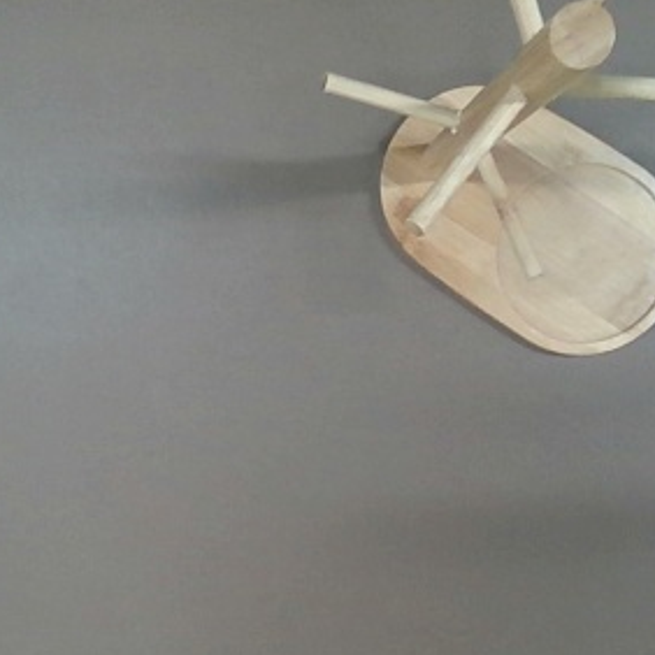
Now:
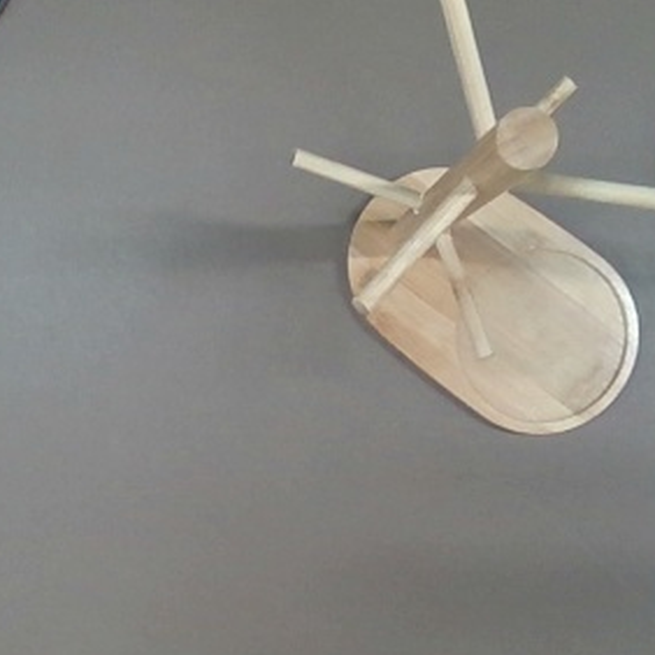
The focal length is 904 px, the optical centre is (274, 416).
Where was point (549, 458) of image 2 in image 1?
[598, 379]
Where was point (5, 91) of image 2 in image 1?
[17, 41]
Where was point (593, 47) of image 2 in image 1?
out of view
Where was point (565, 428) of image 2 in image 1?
[613, 347]
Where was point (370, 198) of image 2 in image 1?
[404, 120]
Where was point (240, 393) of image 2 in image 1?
[279, 334]
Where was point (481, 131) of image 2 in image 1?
[528, 34]
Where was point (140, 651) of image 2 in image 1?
[197, 600]
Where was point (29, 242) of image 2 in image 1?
[54, 195]
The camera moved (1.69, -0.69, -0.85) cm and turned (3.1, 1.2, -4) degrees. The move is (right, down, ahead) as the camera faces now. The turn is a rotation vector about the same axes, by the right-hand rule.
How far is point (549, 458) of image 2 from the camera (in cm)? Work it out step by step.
Match in image 1: (598, 379)
Lens distortion: small
Without the rotation = (598, 379) rotated by (-3.1, -1.2, 4) degrees = (577, 450)
Shift in x = 577 - 549 = 28 px
Pixels from centre = 577 - 274 = 303 px
Depth = (focal length × move right - pixels from centre × move ahead) / shift = (904 × 1.69 - 303 × (-0.85)) / 28 = (1527.76 - (-257.55)) / 28 = 1785.31 / 28 = 63.8 cm
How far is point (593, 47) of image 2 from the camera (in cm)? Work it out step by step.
Match in image 1: out of view, so can't triangulate
Estimated depth ≈ 62.4 cm
